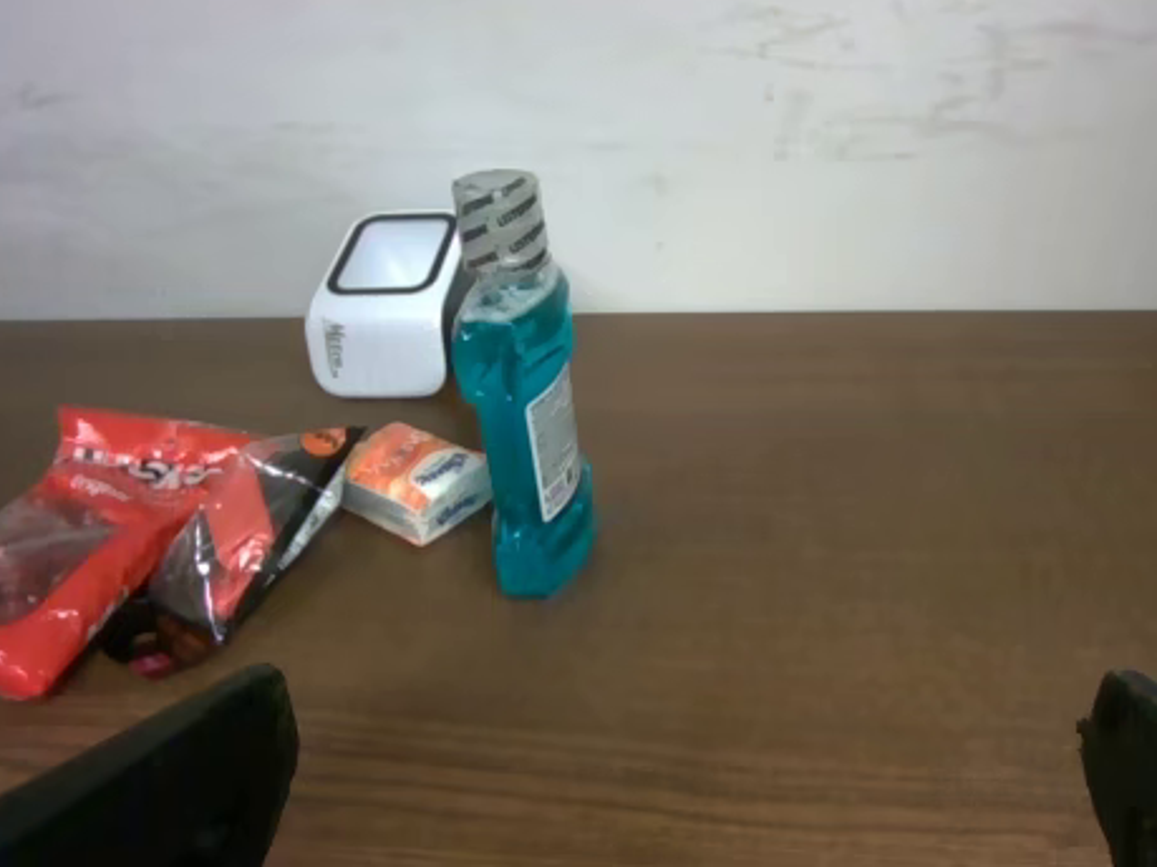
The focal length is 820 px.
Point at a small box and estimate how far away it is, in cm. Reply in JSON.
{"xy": [414, 485], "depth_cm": 39.1}
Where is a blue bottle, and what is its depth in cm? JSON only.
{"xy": [518, 391], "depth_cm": 30.7}
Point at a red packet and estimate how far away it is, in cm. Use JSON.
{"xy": [41, 578], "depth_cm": 34.2}
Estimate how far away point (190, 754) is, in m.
0.076
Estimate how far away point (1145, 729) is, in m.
0.083
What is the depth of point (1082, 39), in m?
0.525
